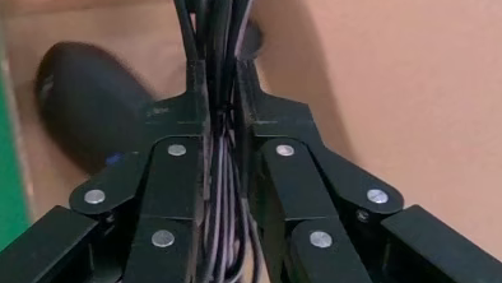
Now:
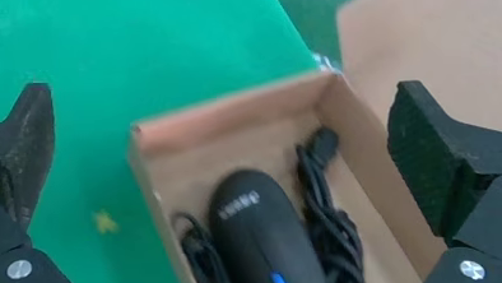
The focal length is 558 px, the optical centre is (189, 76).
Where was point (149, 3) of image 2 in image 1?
out of view
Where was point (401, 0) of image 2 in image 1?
out of view
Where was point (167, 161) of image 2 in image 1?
[39, 19]
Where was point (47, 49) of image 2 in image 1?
out of view
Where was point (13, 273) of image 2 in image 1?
on the gripper
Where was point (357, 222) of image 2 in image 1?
hidden
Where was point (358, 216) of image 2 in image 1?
hidden
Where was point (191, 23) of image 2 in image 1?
out of view
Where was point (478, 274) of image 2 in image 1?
on the gripper
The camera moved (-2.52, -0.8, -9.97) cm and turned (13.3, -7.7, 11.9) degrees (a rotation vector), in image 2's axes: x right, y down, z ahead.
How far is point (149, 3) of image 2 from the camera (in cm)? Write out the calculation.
Match in image 1: out of view, so can't triangulate
Depth by eye ~ 56.1 cm
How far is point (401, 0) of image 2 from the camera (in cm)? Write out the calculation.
Match in image 1: out of view, so can't triangulate
Depth by eye ~ 48.0 cm
